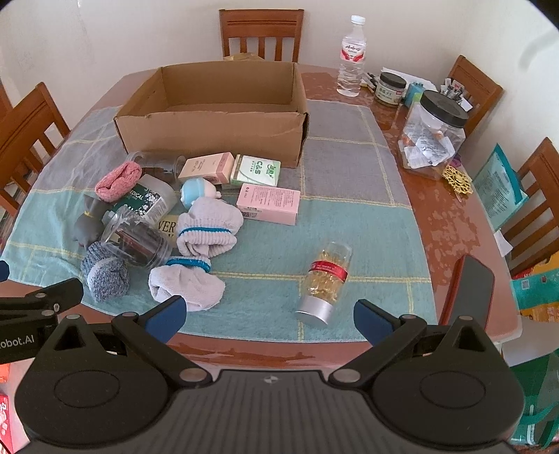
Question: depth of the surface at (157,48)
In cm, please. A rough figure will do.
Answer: 98 cm

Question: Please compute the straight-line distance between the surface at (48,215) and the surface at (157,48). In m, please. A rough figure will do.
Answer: 1.16 m

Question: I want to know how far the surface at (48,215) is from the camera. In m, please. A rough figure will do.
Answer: 0.34 m

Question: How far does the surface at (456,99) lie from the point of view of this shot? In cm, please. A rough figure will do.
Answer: 39 cm

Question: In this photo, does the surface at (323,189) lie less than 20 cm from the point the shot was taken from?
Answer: no

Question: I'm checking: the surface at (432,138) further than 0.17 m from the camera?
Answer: yes

